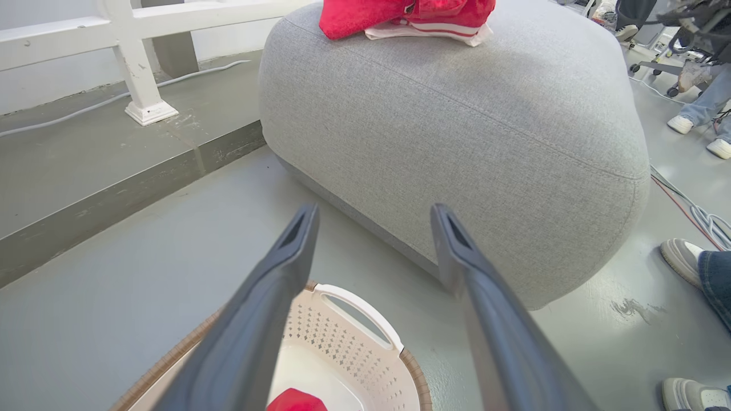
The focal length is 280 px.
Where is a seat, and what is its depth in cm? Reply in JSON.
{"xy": [456, 143], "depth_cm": 30.3}
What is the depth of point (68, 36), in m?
0.383
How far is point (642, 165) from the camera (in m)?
0.280
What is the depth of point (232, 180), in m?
0.578
